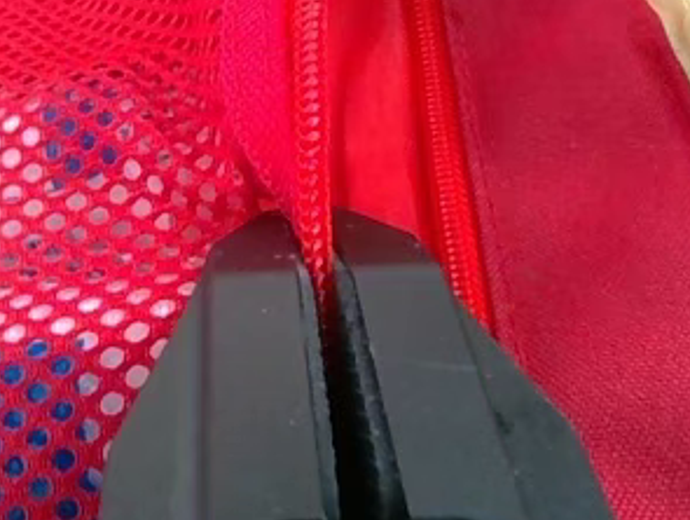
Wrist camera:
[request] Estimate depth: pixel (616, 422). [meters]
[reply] About 0.110 meters from the camera.
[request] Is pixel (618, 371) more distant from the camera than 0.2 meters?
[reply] no
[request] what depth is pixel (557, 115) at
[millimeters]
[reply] Looks like 132 millimeters.
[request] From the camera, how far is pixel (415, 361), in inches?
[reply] I'd estimate 2.8 inches.
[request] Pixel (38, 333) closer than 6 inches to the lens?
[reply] yes
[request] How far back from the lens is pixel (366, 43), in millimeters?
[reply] 126 millimeters from the camera.
